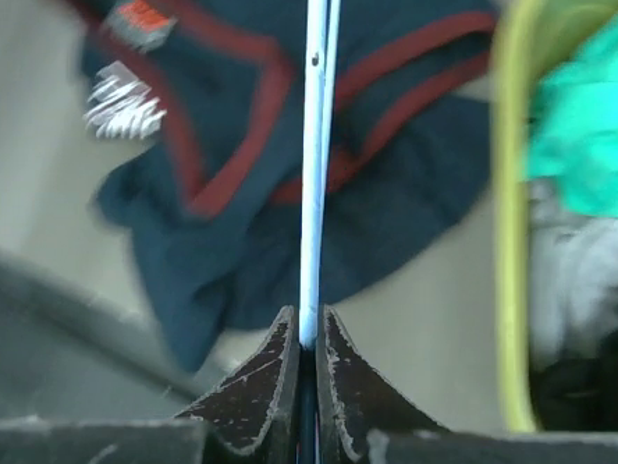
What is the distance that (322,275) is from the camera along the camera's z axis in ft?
1.314

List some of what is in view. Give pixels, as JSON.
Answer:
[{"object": "hanger wire", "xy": [318, 112]}]

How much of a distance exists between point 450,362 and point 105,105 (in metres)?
0.335

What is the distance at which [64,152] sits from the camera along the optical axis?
0.514 m

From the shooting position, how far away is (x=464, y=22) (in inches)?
15.20

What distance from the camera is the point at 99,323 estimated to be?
474mm

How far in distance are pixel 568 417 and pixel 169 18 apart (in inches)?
14.59

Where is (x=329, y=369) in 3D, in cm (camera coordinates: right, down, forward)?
(0.4, 2.4, 9.6)

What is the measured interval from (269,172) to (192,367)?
0.171 meters

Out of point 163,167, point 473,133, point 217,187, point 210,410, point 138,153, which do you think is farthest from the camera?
point 138,153

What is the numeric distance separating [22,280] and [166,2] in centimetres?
28.3

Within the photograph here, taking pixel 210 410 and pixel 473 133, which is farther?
pixel 473 133

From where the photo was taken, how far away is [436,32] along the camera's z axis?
39.3 centimetres

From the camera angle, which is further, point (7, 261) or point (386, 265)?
point (7, 261)

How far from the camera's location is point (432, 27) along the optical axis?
395 mm

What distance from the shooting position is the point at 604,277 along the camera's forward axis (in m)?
0.279

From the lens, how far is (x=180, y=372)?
441mm

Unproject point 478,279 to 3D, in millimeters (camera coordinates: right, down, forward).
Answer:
(119, 33, 381)
